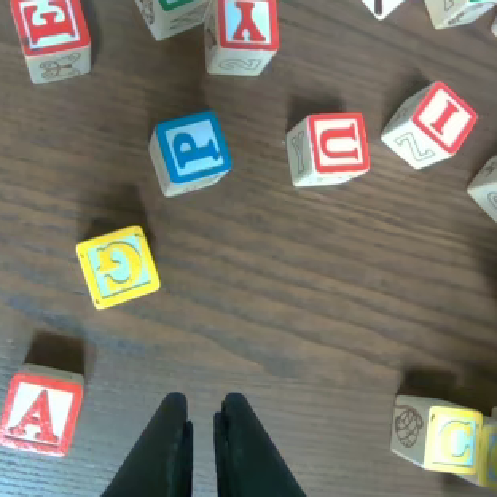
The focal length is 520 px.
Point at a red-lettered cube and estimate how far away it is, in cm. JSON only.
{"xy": [45, 389], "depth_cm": 21.4}
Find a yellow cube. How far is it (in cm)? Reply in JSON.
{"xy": [117, 260], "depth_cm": 22.6}
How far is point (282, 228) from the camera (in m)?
0.28
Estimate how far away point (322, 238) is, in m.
0.28
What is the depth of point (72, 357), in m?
0.25
